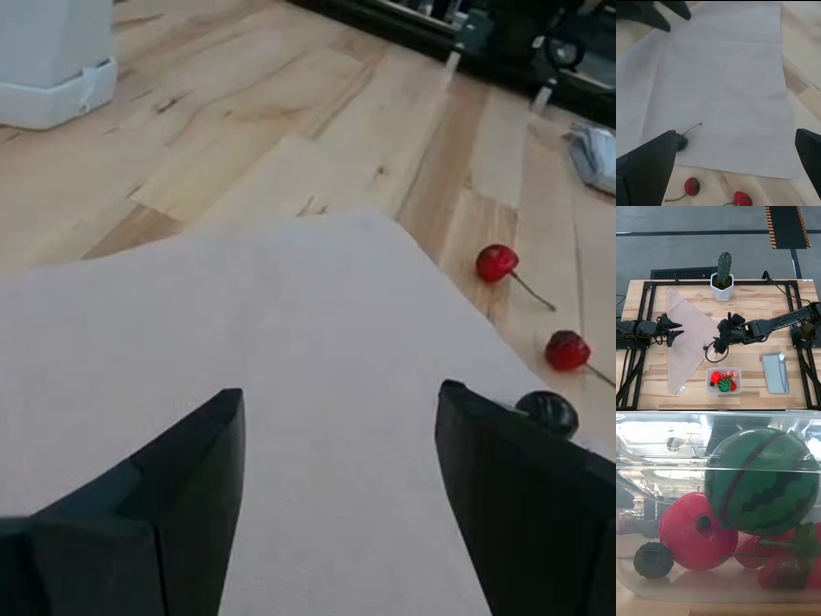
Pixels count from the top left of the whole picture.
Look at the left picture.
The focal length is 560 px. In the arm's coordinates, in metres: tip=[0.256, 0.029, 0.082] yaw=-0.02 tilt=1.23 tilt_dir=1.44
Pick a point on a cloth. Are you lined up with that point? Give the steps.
Cloth: at (75, 358)
Spot straight below the gripper: (235, 599)
Error right in the picture ~ -0.070 m
Error up in the picture ~ 0.082 m
Picture right, in the arm's axes = (cos(yaw), sin(yaw)) = (cos(-0.02), sin(-0.02)) = (1.000, -0.020)
Picture up, in the arm's axes = (-sin(yaw), cos(yaw)) = (0.020, 1.000)
Move = error right * picture right + error up * picture up = -0.070 * (1.000, -0.020) + 0.082 * (0.020, 1.000) = (-0.068, 0.083) m
Target = tip + move = (0.256, 0.029) + (-0.068, 0.083) = (0.188, 0.112) m
Distance to move = sqrt((-0.068)**2 + 0.083**2) = 0.107 m
Lined up (within 0.02 m)? 0.107 >= 0.02, so no
